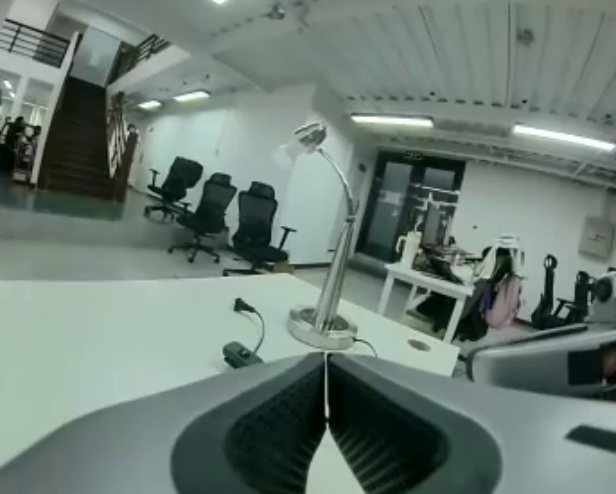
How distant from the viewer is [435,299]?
221.1 cm

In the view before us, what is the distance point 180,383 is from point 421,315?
2.403 metres

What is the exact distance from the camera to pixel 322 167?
159.47 inches

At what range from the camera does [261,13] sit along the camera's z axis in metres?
2.207

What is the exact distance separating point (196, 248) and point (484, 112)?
4.035 meters

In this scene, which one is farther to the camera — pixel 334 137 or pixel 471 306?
pixel 334 137

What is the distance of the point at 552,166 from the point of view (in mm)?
3312

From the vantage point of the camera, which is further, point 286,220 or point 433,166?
point 433,166

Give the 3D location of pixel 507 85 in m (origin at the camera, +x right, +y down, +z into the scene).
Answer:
(2.153, -1.726, 2.211)

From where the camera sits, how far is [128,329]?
0.385 m

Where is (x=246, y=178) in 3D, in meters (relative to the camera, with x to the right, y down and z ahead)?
(-0.938, -1.035, 4.010)

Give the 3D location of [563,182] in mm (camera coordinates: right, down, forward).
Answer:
(4282, -1019, 3416)

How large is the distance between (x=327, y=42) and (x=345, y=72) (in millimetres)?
637

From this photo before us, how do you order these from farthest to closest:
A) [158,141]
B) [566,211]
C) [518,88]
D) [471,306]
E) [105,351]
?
[158,141] > [566,211] > [518,88] > [471,306] > [105,351]

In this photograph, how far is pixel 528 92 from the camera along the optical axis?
2168mm

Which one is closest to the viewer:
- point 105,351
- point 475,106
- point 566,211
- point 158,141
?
point 105,351

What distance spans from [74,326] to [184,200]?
14.919 ft

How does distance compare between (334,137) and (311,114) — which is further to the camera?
(334,137)

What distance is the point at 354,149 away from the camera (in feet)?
14.954

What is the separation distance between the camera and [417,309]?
218.9cm

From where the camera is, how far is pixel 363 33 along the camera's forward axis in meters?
2.204

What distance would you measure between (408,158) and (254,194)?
324.3cm

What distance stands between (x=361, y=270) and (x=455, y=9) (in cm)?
427.3
